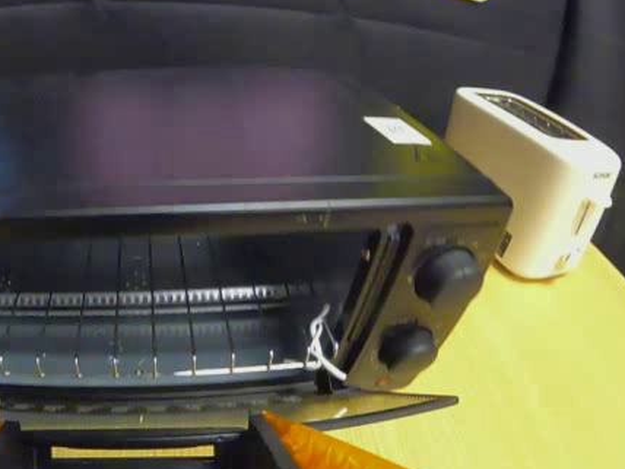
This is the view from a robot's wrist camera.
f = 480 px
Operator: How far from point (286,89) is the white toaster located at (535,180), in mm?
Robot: ~294 millimeters
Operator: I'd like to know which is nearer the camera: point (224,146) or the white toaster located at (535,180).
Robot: point (224,146)
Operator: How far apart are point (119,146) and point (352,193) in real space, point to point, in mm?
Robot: ~116 millimeters
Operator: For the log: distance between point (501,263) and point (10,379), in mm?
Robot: ~488 millimeters
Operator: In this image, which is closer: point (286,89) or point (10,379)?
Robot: point (10,379)
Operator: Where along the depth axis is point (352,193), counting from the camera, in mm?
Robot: ~209 millimeters
